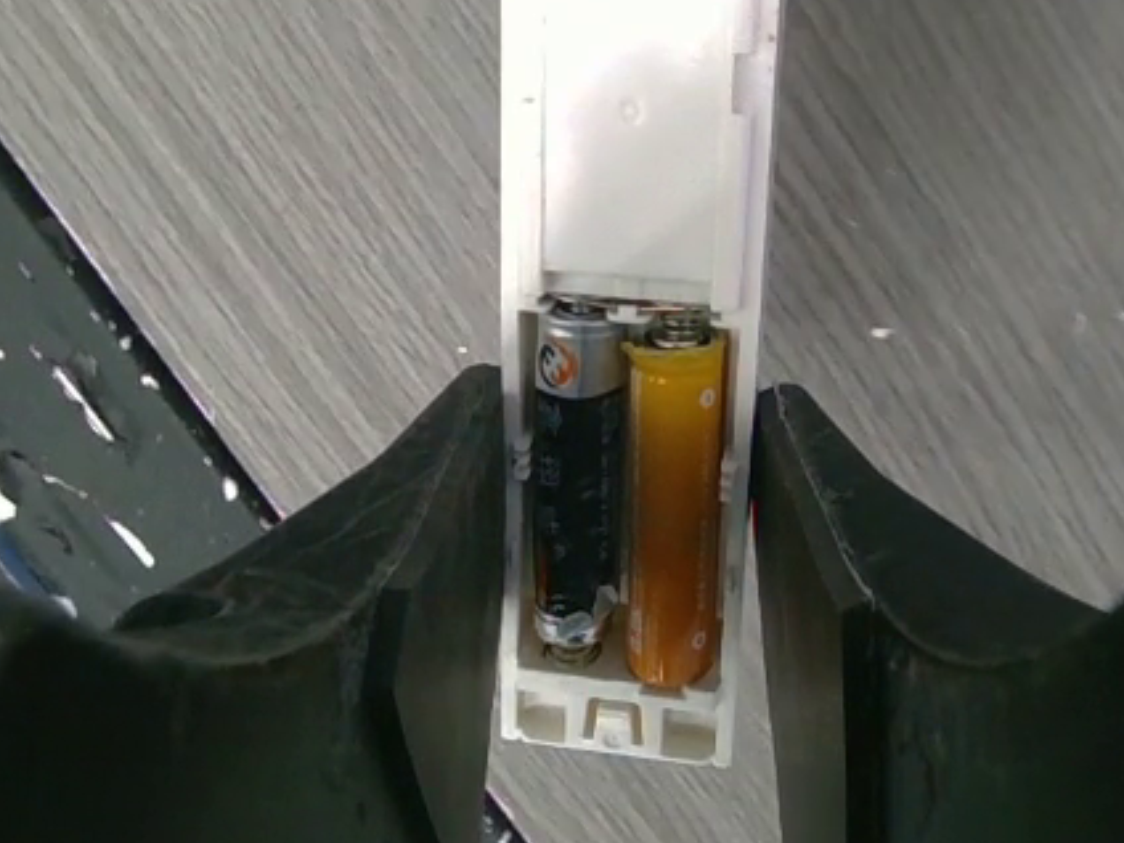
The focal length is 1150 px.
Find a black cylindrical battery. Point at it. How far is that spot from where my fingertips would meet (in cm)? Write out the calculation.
Where the fingertips would meet: pixel (635, 391), depth ≈ 14.9 cm
Black cylindrical battery: pixel (576, 483), depth ≈ 13.1 cm
Ahead = object depth − fingertip depth = 13.1 − 14.9 = -1.8 cm
Right of the fingertips ≈ -0.6 cm
Down from the fingertips ≈ 0.8 cm
Straight-line distance = √(ahead² + right² + down²) = √((-1.8)² + (-0.6)² + 0.8²) = 2.1 cm
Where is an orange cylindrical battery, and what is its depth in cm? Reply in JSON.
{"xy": [677, 497], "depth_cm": 12.9}
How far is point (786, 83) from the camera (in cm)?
19.1
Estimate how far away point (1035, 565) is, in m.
0.21
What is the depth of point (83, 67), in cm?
21.3
